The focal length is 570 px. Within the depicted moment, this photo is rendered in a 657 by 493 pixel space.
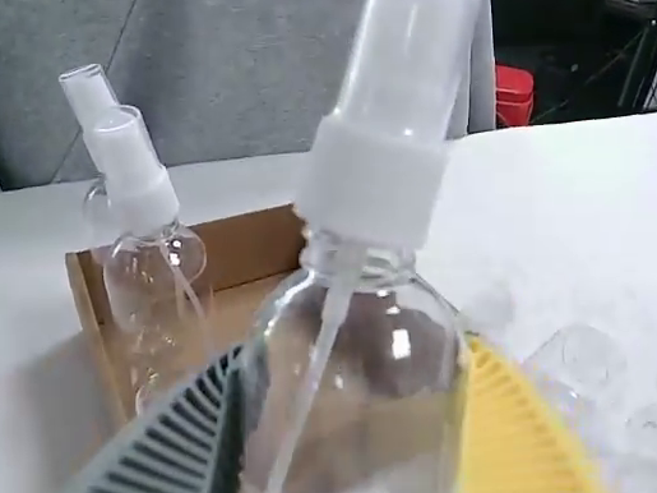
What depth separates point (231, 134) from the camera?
0.52 m

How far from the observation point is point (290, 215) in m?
0.36

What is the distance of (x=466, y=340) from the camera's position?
10.9 centimetres

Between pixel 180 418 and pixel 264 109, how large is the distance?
450 millimetres

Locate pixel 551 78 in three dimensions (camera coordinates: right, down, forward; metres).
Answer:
(0.816, -0.613, 2.091)

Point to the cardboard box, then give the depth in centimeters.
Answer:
[245,250], 36.1 centimeters

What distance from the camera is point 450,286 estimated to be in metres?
0.38

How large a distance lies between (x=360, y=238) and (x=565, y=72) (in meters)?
2.29

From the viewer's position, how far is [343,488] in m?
0.10

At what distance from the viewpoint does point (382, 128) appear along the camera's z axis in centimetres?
8.3

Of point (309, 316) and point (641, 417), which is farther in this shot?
point (641, 417)

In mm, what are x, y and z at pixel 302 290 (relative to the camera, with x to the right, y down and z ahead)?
(-4, 7, 98)

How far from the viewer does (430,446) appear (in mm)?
96

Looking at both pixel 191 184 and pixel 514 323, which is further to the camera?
pixel 191 184

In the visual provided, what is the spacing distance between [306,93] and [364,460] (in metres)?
0.46

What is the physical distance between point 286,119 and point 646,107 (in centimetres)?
188.0

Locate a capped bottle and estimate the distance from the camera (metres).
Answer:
(355,368), 0.092 metres

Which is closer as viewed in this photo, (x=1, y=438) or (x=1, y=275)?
(x=1, y=438)

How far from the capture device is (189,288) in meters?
0.26
